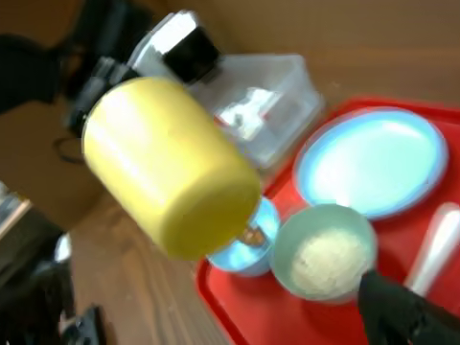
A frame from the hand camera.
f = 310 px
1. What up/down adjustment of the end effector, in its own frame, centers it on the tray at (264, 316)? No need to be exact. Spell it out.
down: twenty-six centimetres
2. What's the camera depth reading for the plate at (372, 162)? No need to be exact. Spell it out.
forty-three centimetres
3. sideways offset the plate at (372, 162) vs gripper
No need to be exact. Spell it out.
right: twenty-two centimetres
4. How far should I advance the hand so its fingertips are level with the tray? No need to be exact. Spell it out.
twenty-one centimetres
